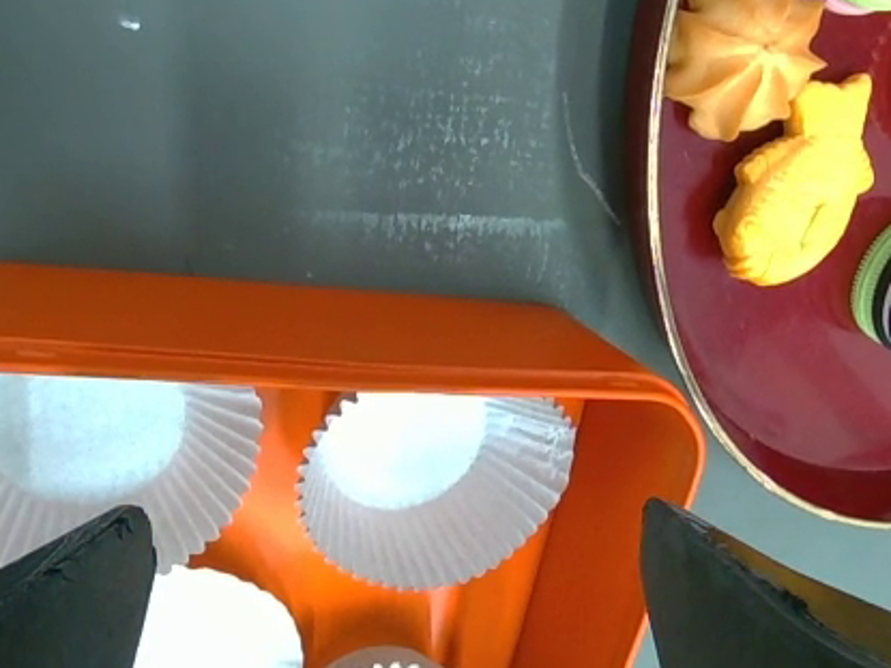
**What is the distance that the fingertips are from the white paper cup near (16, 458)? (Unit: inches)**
Distance is 4.4 inches.

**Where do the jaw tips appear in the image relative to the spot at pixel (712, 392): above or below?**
The jaw tips appear below the spot at pixel (712, 392) in the image.

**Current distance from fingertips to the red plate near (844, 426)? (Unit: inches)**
About 8.5 inches straight-line.

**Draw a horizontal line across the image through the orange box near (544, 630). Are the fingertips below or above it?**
In the image, the fingertips are above the orange box near (544, 630).

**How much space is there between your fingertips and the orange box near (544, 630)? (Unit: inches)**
It measures 5.7 inches.

